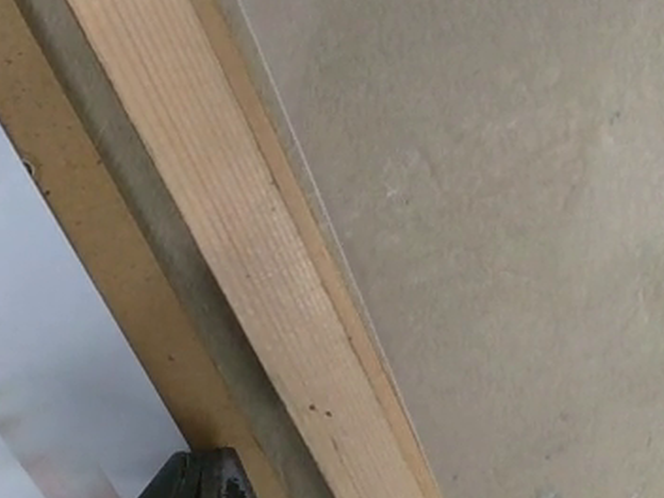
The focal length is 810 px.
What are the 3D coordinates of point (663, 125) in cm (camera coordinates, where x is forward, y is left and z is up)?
(16.0, -6.1, 2.2)

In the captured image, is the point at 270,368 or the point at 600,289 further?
the point at 600,289

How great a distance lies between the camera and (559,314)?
0.17 m

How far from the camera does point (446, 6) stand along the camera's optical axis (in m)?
0.14

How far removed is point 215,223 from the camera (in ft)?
0.40

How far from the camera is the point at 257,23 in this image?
132mm

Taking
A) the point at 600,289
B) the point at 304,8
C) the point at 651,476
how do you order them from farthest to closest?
the point at 651,476 > the point at 600,289 > the point at 304,8

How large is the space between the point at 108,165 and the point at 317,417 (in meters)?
0.05

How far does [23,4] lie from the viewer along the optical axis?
0.12m

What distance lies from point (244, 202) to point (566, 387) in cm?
8.9

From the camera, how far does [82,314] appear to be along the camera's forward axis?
135 millimetres

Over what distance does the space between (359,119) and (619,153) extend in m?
0.05

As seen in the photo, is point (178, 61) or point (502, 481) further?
point (502, 481)

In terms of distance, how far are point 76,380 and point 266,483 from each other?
0.139 feet

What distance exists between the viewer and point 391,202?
148 millimetres

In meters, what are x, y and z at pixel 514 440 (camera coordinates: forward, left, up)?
(0.173, -0.038, -0.041)

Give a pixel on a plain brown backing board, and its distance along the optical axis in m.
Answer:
[68, 182], 0.126 m

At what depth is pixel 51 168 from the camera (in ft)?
0.41
